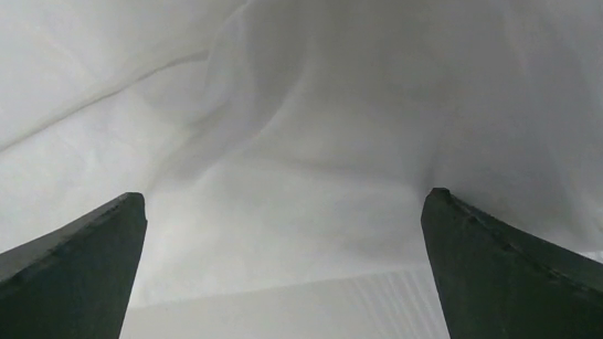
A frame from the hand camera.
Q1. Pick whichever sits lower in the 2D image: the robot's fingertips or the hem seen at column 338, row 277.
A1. The hem seen at column 338, row 277

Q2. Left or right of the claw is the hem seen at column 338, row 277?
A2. Right

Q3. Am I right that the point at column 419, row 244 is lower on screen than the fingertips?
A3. Yes

